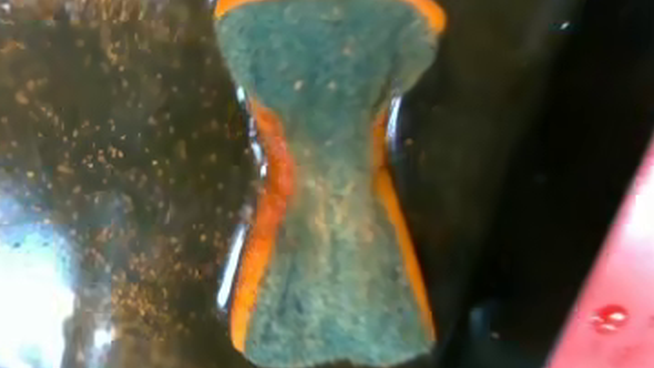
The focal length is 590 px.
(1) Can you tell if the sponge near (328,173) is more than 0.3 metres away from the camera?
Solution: No
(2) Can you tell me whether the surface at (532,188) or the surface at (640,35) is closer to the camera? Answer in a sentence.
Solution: The surface at (640,35) is the nearer one.
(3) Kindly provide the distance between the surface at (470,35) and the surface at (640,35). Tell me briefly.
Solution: Around 0.038 metres.
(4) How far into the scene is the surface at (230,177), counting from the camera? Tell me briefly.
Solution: Looks like 0.159 metres.
